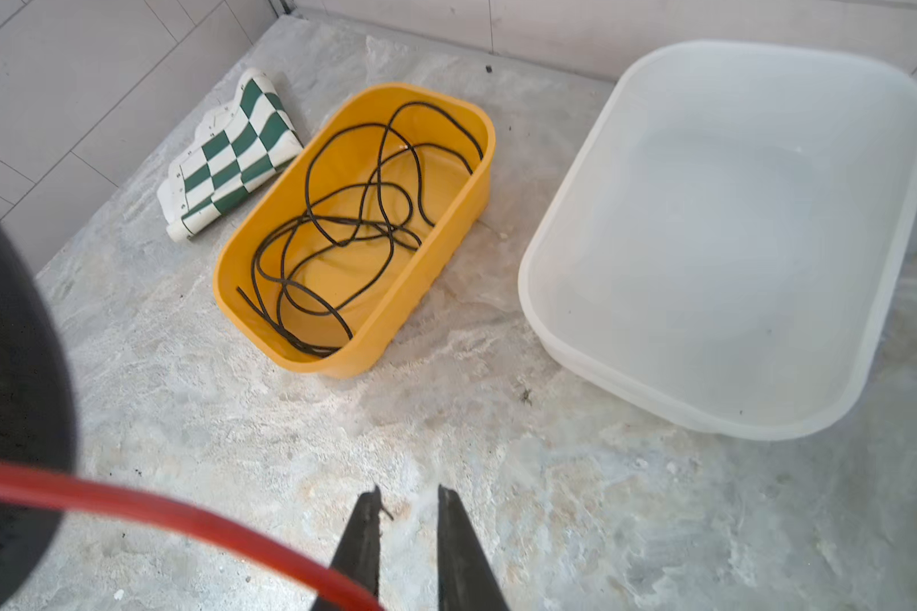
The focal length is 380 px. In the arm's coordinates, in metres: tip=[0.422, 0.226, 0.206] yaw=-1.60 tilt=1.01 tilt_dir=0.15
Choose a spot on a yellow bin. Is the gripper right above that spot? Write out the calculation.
Yellow bin: at (335, 279)
Going straight down, the gripper lands at: (484, 523)
Gap right in the image ≈ -0.117 m
Gap up in the image ≈ 0.187 m
Image right, in the arm's axes = (cos(yaw), sin(yaw)) = (cos(-1.60), sin(-1.60)) = (-0.029, -1.000)
Image up, in the arm's axes = (-sin(yaw), cos(yaw)) = (1.000, -0.029)
Move = gap right × image right + gap up × image up = -0.117 × (-0.029, -1.000) + 0.187 × (1.000, -0.029) = (0.190, 0.112) m
Target = tip + move = (0.422, 0.226) + (0.190, 0.112) = (0.612, 0.338) m
Distance to move = √(0.190² + 0.112²) = 0.221 m
Lined up (within 0.02 m)? 0.221 ≥ 0.02, so no
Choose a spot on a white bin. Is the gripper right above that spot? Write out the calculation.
White bin: at (716, 253)
Going straight down, the gripper lands at: (484, 523)
Gap right in the image ≈ 0.182 m
Gap up in the image ≈ 0.154 m
Image right, in the arm's axes = (cos(yaw), sin(yaw)) = (cos(-1.60), sin(-1.60)) = (-0.029, -1.000)
Image up, in the arm's axes = (-sin(yaw), cos(yaw)) = (1.000, -0.029)
Move = gap right × image right + gap up × image up = 0.182 × (-0.029, -1.000) + 0.154 × (1.000, -0.029) = (0.149, -0.186) m
Target = tip + move = (0.422, 0.226) + (0.149, -0.186) = (0.571, 0.040) m
Distance to move = √(0.149² + (-0.186)²) = 0.238 m
Lined up (within 0.02 m)? 0.238 ≥ 0.02, so no
